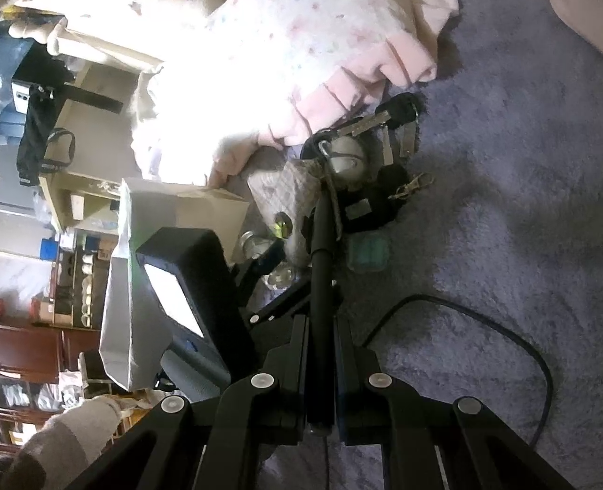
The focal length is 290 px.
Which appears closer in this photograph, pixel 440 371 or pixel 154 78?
pixel 440 371

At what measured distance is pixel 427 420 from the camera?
0.061 meters

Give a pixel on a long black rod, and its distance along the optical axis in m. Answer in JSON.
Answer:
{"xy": [321, 257], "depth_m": 0.136}

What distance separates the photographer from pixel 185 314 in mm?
149

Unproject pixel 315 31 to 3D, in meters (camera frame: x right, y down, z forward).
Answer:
(0.011, -0.219, 0.238)

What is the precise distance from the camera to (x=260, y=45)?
30.9 cm

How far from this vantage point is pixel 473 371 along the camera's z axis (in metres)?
0.156

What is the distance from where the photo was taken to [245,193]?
15.61 inches

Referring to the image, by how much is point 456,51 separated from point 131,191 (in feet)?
1.168

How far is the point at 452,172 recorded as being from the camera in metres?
0.189

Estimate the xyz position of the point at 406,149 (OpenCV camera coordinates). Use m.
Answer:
(0.086, -0.080, 0.220)

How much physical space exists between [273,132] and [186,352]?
26.4 cm

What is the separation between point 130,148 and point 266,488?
2.895 feet

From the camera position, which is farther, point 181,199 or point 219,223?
point 219,223

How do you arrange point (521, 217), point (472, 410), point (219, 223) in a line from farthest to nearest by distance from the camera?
1. point (219, 223)
2. point (521, 217)
3. point (472, 410)

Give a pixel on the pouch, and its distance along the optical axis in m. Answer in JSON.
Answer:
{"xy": [281, 191], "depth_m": 0.249}

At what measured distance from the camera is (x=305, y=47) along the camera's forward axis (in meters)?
0.254

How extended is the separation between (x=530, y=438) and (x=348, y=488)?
17.6cm

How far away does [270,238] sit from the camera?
13.22 inches
